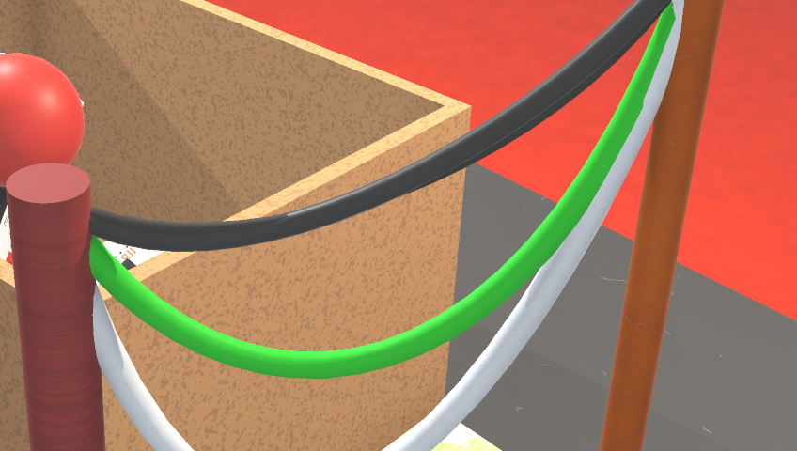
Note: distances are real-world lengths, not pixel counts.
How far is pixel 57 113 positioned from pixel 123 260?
0.318ft

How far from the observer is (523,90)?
325.5 cm

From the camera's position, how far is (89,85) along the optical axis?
1055 mm

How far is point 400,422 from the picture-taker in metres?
0.920

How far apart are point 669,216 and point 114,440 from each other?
319mm

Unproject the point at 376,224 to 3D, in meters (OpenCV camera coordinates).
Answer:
(-0.012, -0.001, 0.812)

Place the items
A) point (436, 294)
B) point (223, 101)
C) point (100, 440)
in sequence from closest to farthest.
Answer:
point (100, 440) < point (436, 294) < point (223, 101)

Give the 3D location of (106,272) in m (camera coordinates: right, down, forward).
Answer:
(-0.100, 0.016, 0.500)

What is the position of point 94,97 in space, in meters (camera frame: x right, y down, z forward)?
(-0.221, -0.093, 1.057)

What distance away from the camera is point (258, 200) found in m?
0.983

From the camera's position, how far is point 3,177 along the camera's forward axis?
2.768 feet

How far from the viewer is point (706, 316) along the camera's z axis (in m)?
1.069

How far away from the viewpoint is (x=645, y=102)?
0.482 metres

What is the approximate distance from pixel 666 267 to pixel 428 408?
44.8 centimetres

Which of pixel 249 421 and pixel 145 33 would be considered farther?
pixel 145 33

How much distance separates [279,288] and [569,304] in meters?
0.364

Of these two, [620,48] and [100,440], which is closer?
[620,48]

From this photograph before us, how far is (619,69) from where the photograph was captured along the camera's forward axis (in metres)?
3.385

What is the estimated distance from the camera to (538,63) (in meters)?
3.386

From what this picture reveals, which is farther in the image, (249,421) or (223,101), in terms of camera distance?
(223,101)

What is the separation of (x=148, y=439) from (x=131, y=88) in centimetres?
52.6

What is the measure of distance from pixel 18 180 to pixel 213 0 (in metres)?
3.175

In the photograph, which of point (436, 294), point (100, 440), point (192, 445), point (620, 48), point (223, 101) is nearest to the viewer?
point (620, 48)
